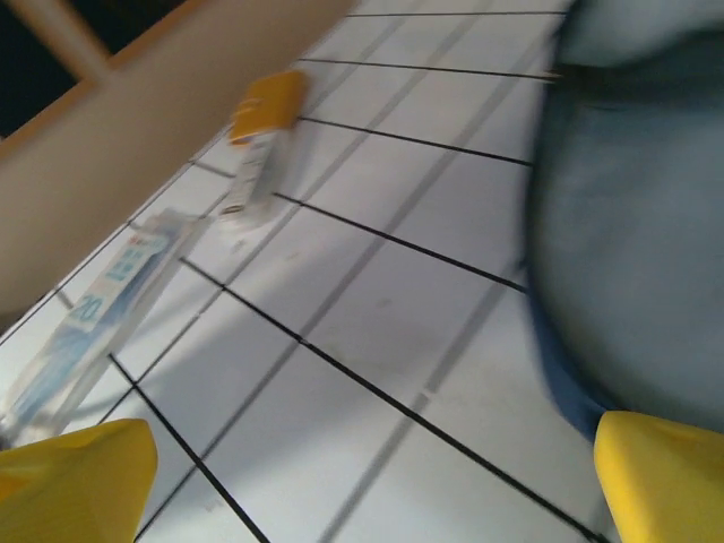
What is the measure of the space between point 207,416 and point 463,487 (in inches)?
6.83

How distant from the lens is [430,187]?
0.353 m

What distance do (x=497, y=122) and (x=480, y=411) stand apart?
24.4cm

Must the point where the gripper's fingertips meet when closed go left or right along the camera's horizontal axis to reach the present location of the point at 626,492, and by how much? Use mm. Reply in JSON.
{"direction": "right", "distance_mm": 47}

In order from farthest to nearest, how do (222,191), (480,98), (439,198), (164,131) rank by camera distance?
(164,131)
(222,191)
(480,98)
(439,198)

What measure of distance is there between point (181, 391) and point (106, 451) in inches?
10.28

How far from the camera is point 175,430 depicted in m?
0.303

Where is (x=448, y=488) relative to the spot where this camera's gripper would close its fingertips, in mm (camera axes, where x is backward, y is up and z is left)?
(-128, -71, -41)

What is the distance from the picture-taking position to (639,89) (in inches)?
11.91

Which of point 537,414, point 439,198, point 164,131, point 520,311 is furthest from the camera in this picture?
point 164,131

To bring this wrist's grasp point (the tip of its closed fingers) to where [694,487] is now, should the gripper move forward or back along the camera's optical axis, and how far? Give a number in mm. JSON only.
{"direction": "back", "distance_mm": 27}

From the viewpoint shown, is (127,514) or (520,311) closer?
(127,514)

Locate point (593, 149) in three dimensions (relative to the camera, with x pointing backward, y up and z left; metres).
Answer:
(-0.296, 0.084, -0.155)

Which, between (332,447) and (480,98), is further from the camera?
(480,98)

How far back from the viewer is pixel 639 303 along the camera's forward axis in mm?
230

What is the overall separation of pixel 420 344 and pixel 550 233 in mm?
103

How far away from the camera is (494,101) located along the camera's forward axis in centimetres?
38.6

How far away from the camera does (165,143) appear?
559 mm

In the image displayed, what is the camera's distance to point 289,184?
1.387 feet

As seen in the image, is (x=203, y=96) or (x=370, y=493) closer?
(x=370, y=493)

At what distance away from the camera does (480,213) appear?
319mm

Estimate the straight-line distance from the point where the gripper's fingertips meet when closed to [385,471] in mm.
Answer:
160

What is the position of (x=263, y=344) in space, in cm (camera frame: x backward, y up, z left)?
(-31.9, -4.9, 7.0)

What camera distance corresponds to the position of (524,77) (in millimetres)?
393

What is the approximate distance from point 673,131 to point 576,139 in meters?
0.056

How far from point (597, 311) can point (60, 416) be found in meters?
0.390

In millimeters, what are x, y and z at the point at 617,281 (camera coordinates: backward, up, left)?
(-240, -3, -138)
